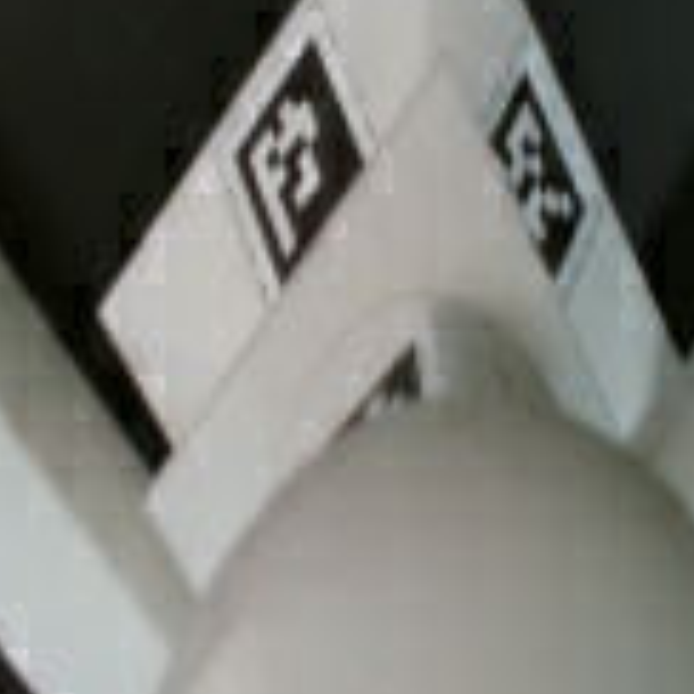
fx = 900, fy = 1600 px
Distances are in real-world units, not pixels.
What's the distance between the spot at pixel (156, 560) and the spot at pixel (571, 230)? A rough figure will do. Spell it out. three inches
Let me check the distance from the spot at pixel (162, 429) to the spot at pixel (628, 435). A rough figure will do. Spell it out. four inches
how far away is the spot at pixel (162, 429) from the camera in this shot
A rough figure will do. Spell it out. seven inches
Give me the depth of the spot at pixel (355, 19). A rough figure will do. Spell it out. seven inches
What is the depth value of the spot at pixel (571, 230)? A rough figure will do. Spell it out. seven inches
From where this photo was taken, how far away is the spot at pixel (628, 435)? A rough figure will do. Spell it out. seven inches
